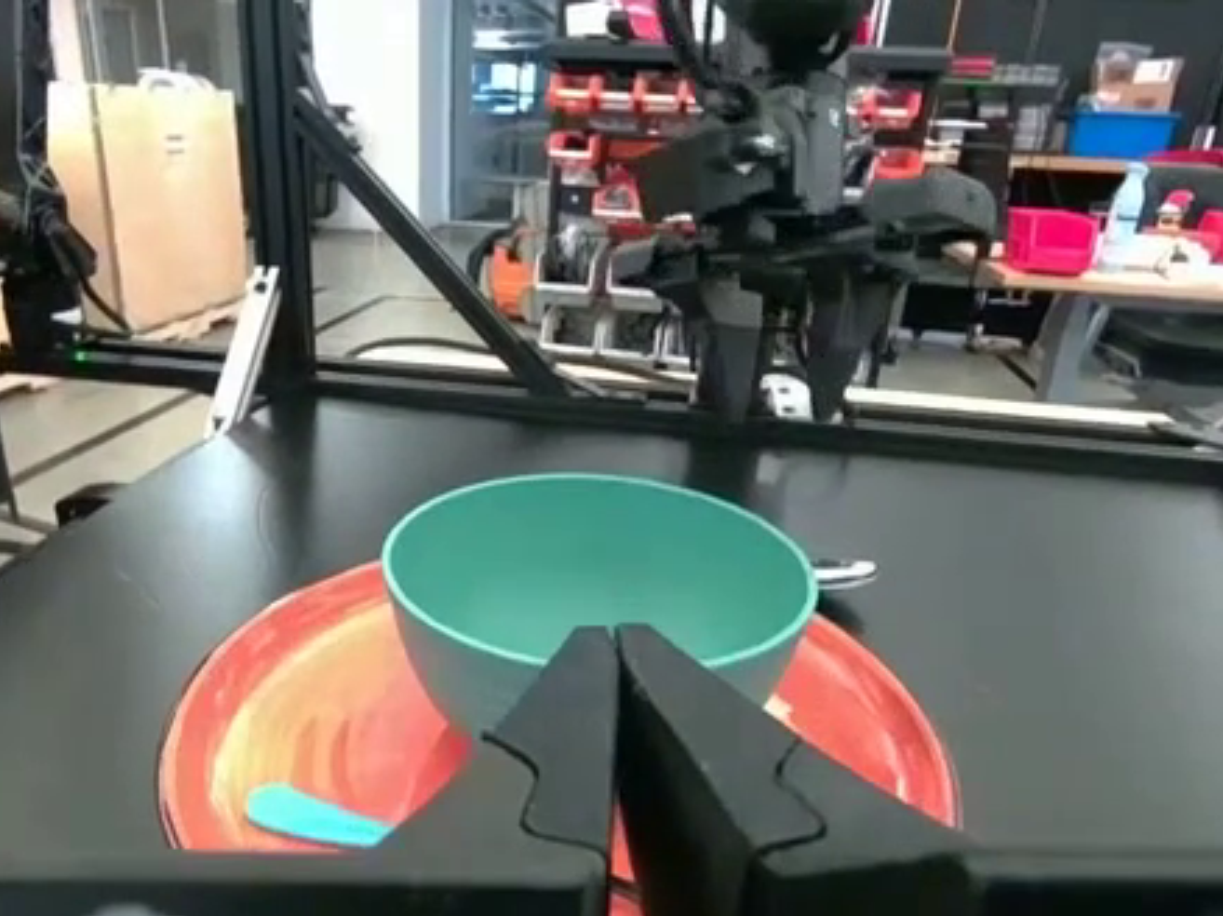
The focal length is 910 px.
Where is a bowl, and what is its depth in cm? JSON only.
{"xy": [531, 557], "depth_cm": 37.6}
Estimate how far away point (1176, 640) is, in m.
0.420
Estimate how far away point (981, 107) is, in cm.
220.6
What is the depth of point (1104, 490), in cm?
58.4
